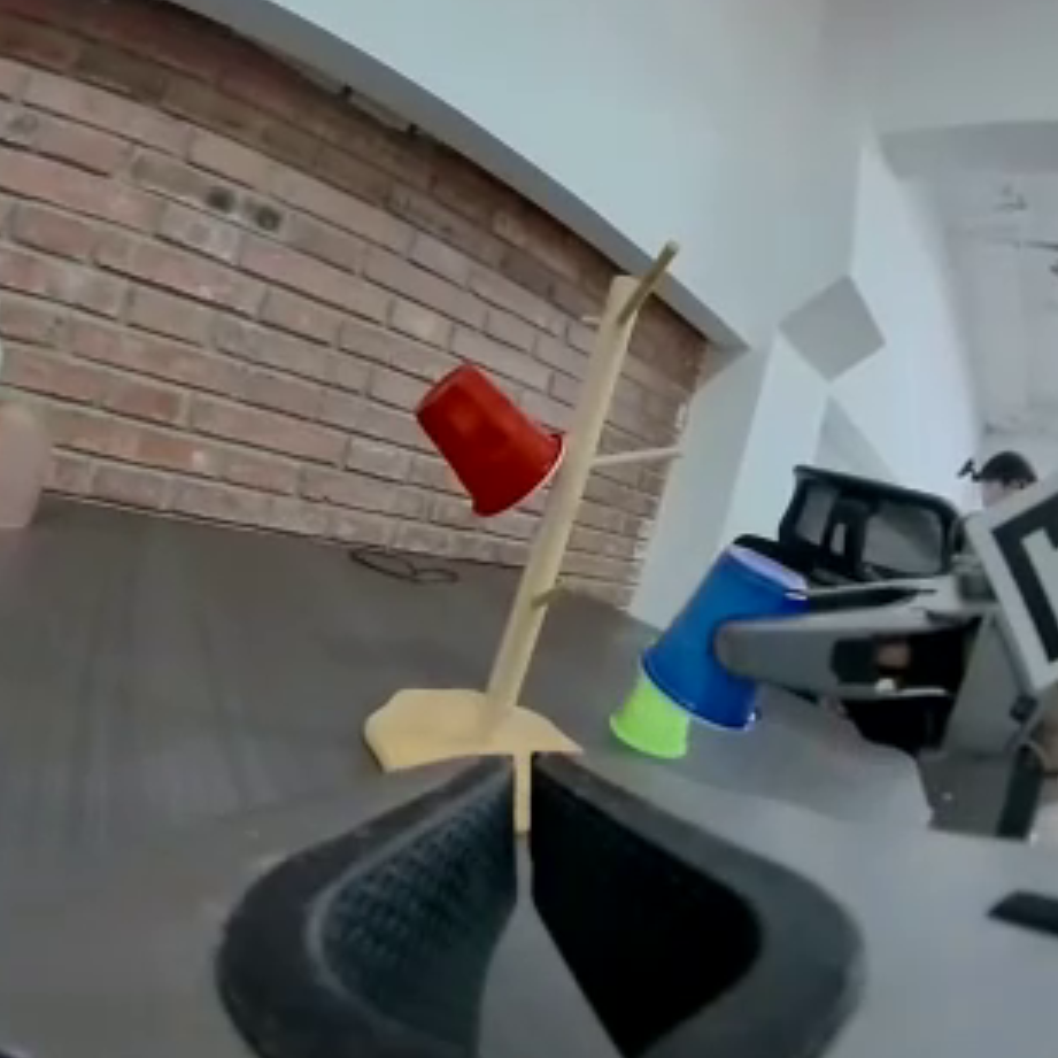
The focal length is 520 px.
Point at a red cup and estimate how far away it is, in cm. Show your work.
Location: (494, 449)
Edges: (452, 370), (529, 493)
Size in the image = √((529 − 452)² + (493 − 370)²) = 145 px
True size ≈ 8.4 cm
Distance = focal length × true size / size in the image = 520 × 8.4 / 145 = 30.1 cm
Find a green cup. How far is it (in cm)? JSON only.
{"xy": [649, 725], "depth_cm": 41.8}
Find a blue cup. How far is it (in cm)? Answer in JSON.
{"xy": [739, 584], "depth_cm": 23.7}
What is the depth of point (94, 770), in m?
0.200
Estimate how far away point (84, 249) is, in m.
0.528
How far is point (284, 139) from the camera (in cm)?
64.3
